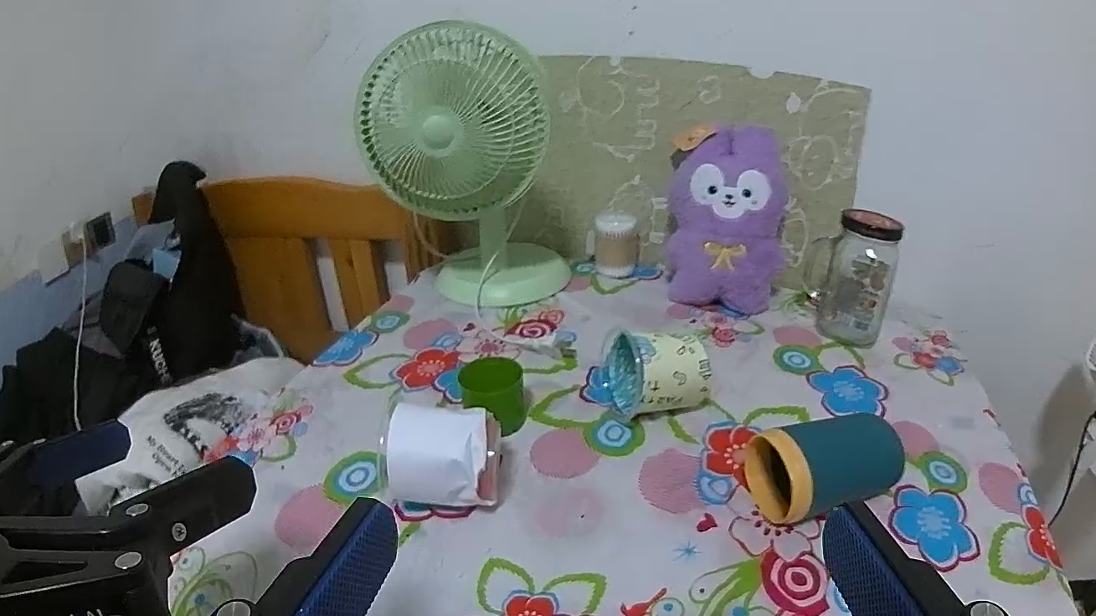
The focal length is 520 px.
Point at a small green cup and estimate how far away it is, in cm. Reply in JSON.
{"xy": [491, 391], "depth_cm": 40.9}
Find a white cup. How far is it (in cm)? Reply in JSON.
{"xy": [437, 461], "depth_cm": 29.6}
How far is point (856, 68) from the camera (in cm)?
50.4
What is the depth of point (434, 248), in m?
0.704
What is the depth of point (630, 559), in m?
0.302
